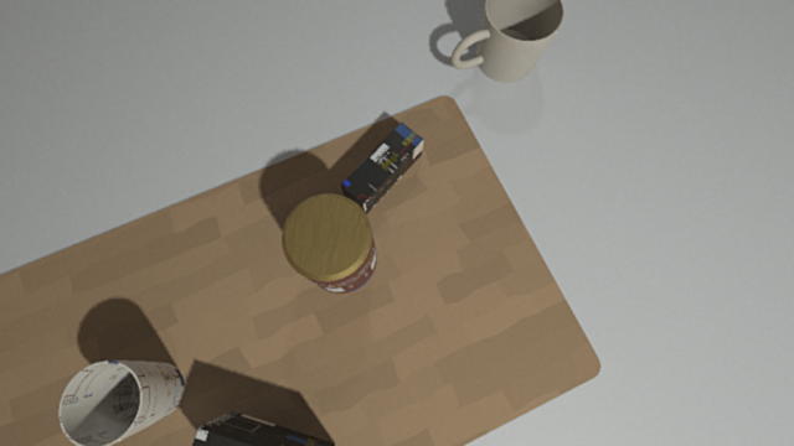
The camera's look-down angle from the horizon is 75°.
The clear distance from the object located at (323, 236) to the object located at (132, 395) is 15.0 cm.
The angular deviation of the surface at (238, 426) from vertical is 0°.
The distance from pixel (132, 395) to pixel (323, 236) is 26.2 cm.
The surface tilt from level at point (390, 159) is 0°.
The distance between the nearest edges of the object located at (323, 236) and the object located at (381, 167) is 1.7 cm.
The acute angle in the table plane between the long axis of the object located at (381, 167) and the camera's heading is 39°.
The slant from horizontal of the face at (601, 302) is 0°.
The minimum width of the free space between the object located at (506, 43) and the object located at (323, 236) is 21.0 cm.
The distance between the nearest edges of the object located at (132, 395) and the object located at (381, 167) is 23.6 cm.
